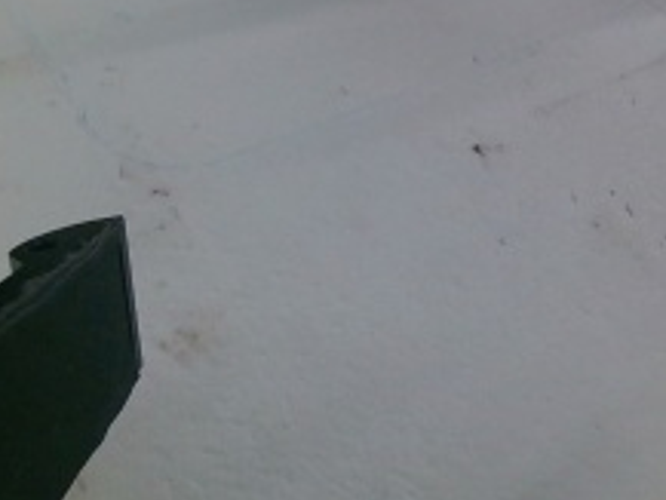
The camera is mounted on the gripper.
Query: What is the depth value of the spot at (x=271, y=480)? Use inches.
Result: 6.5in.
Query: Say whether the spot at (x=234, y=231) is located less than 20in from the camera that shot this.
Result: Yes.
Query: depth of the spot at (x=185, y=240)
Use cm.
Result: 20.7cm.
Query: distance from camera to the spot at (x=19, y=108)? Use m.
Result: 0.234m.
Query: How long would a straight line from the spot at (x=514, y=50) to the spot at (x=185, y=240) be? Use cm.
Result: 17.4cm.
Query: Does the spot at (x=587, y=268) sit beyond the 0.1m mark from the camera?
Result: Yes.
